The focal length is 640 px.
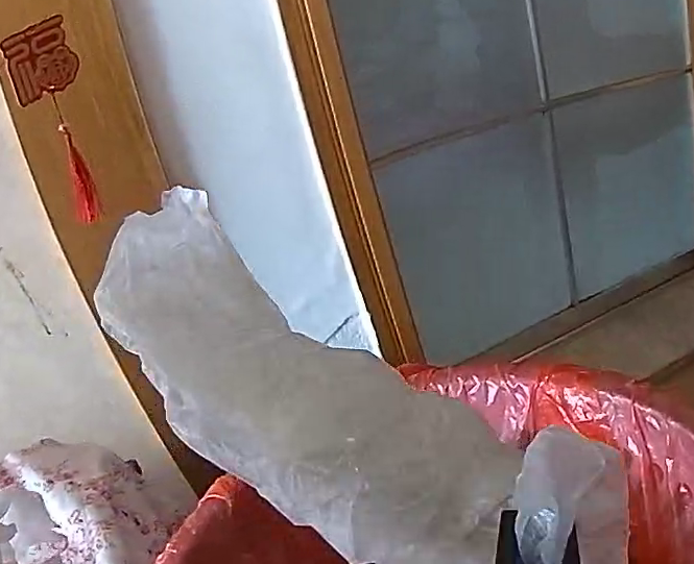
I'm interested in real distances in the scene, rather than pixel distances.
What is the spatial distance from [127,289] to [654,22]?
57.84 inches

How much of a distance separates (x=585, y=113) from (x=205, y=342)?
1.350 m

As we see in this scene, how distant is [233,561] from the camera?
288 millimetres

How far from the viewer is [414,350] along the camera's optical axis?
3.254 feet

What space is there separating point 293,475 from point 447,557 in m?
0.035

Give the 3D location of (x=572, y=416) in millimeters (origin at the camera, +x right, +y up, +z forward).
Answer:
(108, -65, 293)

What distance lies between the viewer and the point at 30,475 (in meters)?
0.389

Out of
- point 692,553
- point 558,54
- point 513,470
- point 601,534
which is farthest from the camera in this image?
point 558,54

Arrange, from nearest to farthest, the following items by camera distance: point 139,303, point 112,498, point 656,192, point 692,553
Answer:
point 139,303
point 692,553
point 112,498
point 656,192

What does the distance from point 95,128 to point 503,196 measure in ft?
2.863

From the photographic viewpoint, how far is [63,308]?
81.4 centimetres

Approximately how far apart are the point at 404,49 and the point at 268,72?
445 millimetres

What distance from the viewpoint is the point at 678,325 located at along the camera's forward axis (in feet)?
4.525

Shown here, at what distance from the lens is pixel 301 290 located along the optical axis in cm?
91.9

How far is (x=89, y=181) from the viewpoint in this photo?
51.1cm

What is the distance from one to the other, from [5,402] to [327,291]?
504 mm

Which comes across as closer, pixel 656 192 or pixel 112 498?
pixel 112 498

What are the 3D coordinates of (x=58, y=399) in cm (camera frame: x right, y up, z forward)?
(-42.2, -14.8, 84.9)

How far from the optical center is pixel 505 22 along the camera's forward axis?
1.195 metres

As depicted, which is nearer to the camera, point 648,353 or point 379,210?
point 379,210

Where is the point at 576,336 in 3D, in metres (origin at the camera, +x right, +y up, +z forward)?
(0.547, -0.127, 1.469)

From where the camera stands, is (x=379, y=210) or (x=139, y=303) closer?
(x=139, y=303)

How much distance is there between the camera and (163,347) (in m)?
0.140
